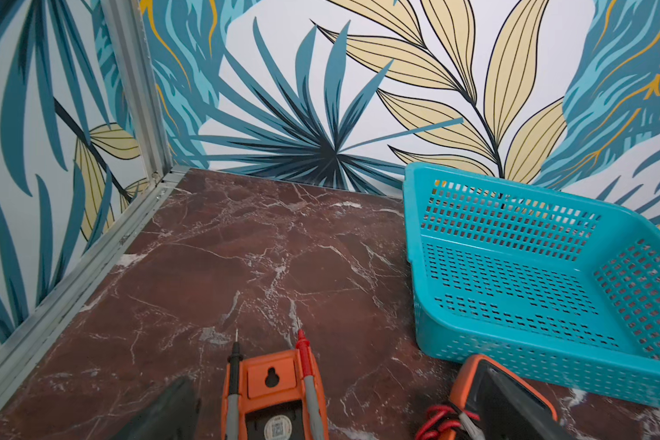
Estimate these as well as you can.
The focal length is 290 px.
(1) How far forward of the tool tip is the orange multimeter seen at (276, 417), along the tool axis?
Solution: 76 mm
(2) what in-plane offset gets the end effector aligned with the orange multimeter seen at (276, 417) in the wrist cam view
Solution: Left 48 mm, then down 142 mm
